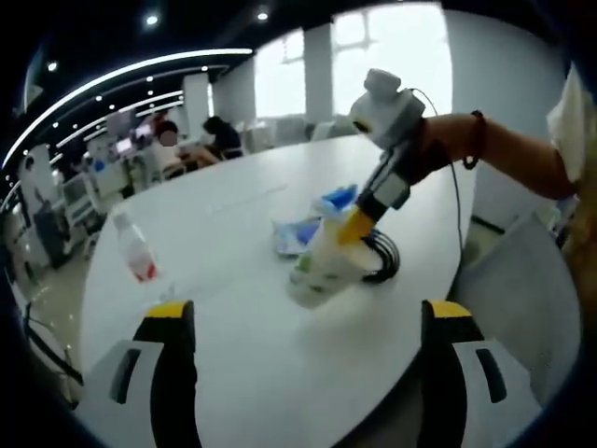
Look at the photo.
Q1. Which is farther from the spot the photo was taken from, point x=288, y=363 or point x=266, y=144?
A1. Point x=266, y=144, it's more distant.

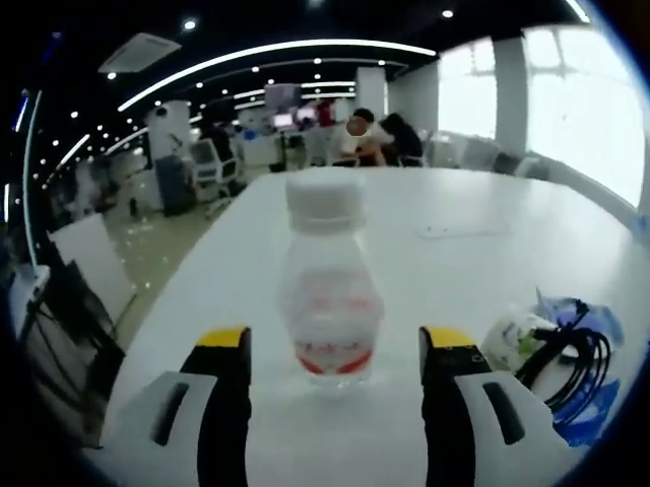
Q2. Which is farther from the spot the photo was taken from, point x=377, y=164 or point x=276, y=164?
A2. Point x=276, y=164, it's more distant.

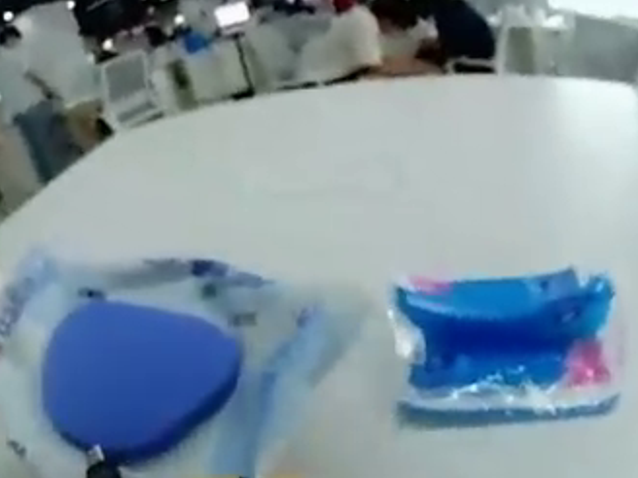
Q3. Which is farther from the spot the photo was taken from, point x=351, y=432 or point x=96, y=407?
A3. Point x=351, y=432, it's more distant.

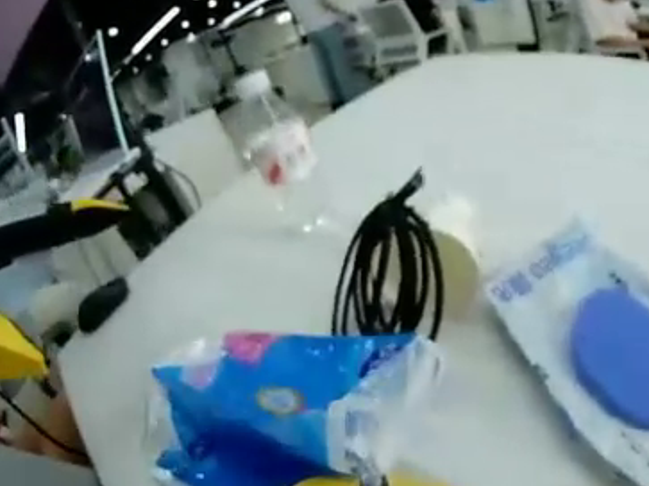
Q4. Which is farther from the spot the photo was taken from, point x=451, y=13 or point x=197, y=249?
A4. Point x=451, y=13, it's more distant.

